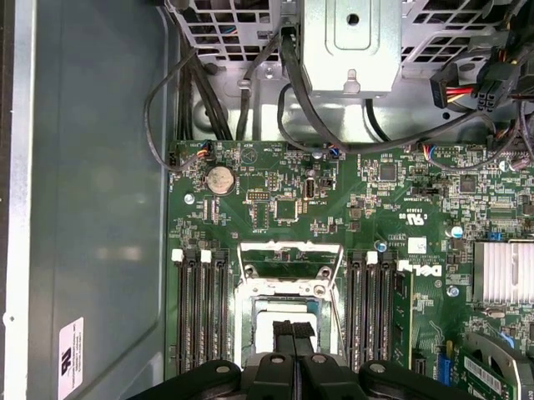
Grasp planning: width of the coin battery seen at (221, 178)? 22 millimetres
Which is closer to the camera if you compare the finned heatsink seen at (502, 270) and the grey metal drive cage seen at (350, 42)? The grey metal drive cage
